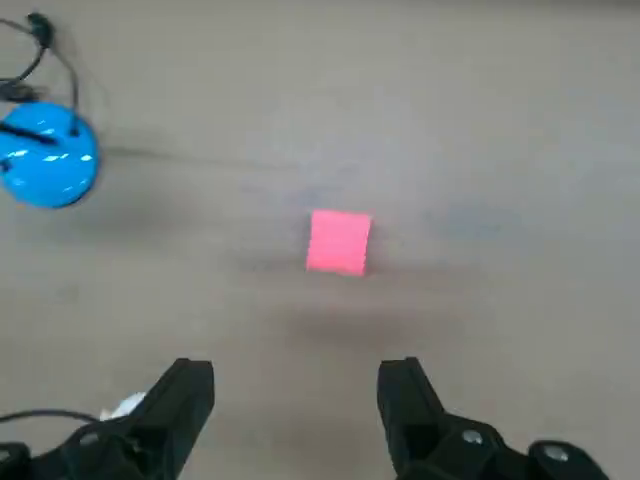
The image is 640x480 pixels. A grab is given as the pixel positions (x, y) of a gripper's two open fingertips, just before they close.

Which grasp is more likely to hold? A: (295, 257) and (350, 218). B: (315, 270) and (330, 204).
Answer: B

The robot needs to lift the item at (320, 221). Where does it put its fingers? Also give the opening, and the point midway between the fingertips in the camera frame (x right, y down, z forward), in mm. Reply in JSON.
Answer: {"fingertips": [[303, 235], [374, 244]], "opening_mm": 82, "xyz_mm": [18, -5, 447]}

